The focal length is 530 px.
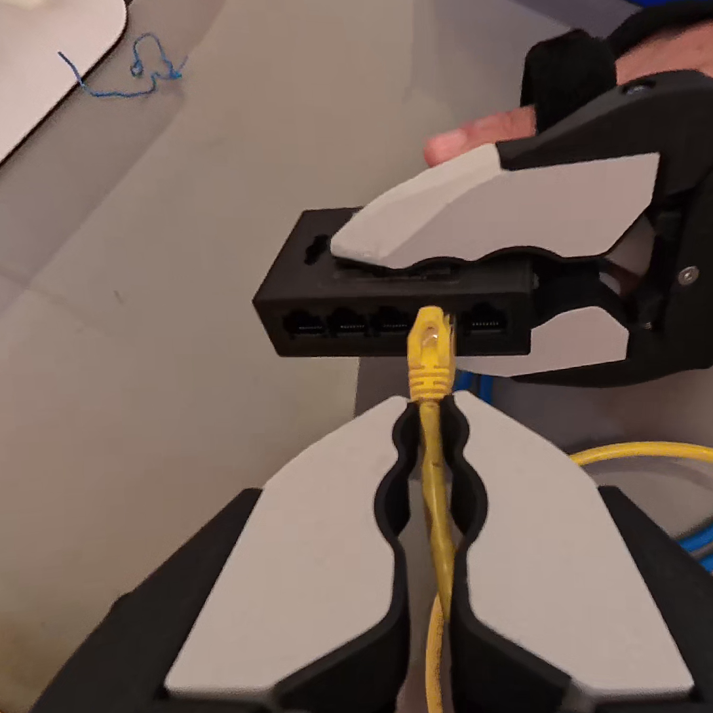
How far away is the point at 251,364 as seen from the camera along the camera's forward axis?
269mm

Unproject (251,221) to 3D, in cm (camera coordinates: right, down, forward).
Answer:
(-5.1, -6.6, 29.8)

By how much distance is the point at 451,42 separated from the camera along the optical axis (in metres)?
0.316

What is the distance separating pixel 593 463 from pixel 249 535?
0.183m

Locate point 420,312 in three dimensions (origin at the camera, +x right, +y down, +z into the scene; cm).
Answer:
(1.9, -1.1, 15.2)

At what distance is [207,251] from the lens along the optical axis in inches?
11.67

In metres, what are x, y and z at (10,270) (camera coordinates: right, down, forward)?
(-0.174, -0.039, 0.314)

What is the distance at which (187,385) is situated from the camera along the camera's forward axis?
27.1cm

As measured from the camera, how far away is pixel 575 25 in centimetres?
30.6

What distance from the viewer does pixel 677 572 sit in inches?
2.64

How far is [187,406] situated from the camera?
267 mm

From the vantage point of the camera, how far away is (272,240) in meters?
0.292

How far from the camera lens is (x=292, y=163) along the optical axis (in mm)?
306
